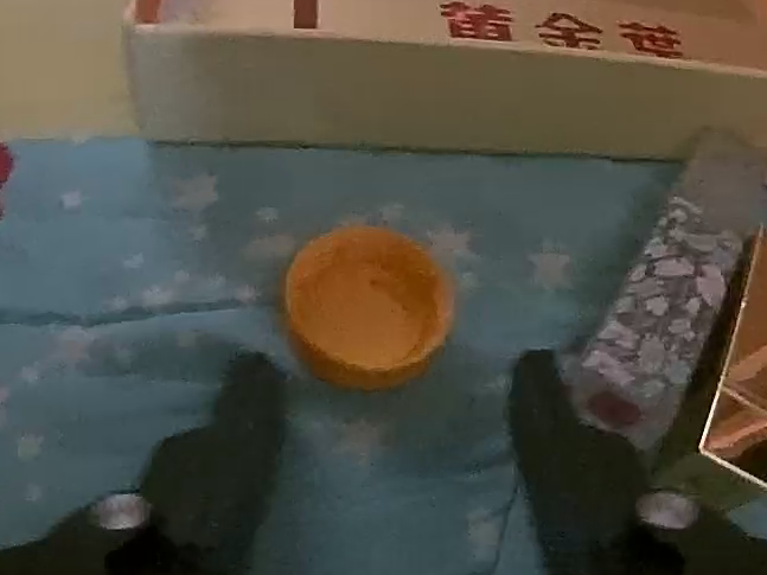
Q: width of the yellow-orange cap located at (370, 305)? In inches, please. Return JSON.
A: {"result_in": 1.2}
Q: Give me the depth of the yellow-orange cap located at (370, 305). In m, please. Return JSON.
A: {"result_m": 0.132}
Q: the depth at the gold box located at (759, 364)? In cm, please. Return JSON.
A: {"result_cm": 12.5}
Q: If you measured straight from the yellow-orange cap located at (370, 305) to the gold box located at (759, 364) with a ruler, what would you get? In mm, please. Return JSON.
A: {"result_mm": 76}
